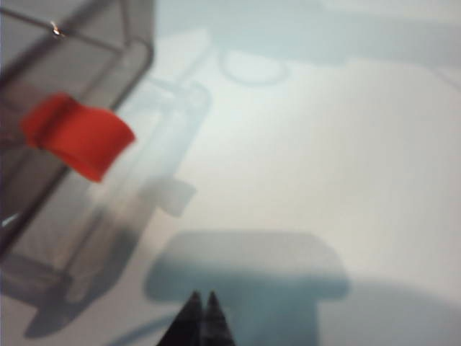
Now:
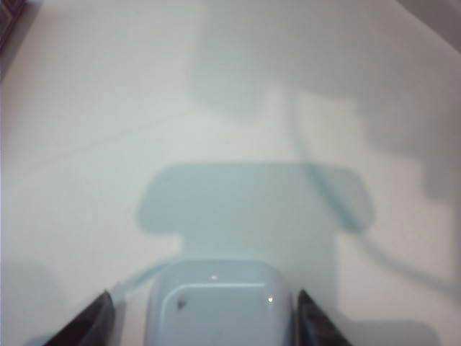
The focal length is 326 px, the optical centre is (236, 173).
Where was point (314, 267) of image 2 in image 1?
out of view
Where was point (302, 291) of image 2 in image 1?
on the gripper
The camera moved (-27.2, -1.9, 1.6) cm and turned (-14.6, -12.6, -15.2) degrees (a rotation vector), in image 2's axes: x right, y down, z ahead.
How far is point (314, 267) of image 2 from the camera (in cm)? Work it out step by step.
Same point in image 1: out of view, so can't triangulate
Depth ≈ 11.5 cm
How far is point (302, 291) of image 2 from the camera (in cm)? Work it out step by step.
Same point in image 1: it moves with the camera, so can't triangulate
Depth ≈ 10.6 cm
